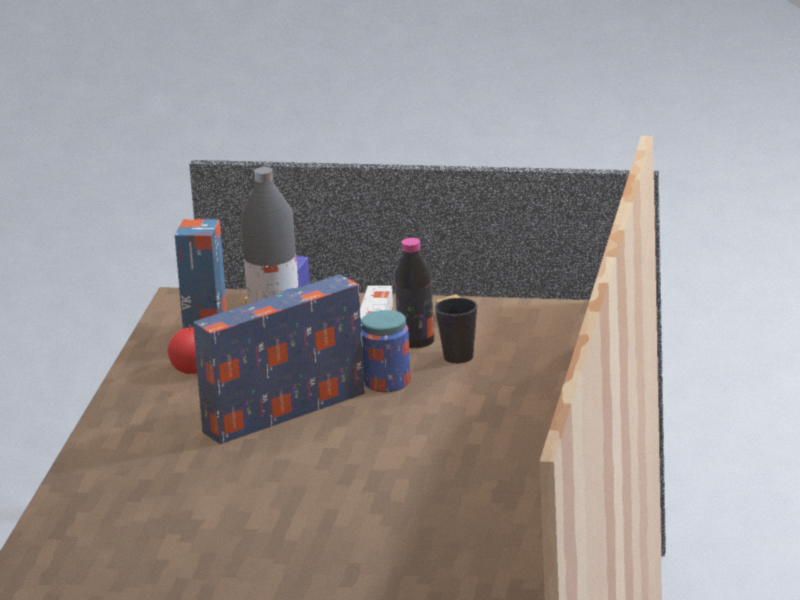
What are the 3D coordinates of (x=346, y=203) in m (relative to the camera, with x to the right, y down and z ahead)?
(-0.099, -0.178, 5.869)

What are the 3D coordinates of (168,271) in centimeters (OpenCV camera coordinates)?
(-53.7, -6.6, 739.3)

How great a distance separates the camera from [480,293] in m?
5.896

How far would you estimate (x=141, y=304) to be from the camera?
7.233 metres

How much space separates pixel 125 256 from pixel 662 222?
126.6 centimetres

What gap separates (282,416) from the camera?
202.95 inches

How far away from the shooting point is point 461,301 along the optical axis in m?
5.339

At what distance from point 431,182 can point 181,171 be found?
2.215m

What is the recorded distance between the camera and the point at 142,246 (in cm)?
753.3

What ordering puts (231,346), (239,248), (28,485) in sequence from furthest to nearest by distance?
(28,485) > (239,248) > (231,346)

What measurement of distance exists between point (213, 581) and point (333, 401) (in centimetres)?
58.8

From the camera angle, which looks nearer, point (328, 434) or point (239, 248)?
point (328, 434)

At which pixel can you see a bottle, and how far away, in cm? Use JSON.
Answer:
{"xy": [268, 240], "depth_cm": 532.9}

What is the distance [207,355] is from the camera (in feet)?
16.562

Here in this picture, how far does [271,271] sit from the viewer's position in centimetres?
535.3

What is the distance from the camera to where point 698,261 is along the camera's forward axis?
729.0 cm

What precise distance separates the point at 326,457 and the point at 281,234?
46.9cm

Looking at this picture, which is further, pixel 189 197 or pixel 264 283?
pixel 189 197
